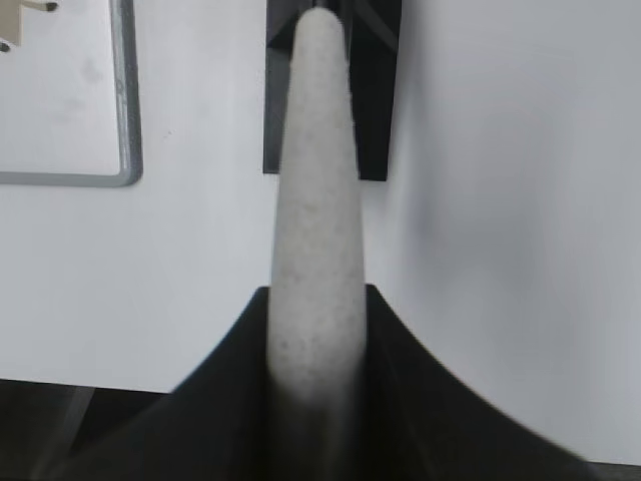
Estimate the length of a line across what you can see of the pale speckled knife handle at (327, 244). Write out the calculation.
Real size: about 1.8 cm
Endpoints: (274, 244), (362, 244)
Apparent size = 362 - 274 = 88 px
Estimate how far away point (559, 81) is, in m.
0.30
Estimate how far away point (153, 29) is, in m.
0.30
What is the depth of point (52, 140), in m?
0.31
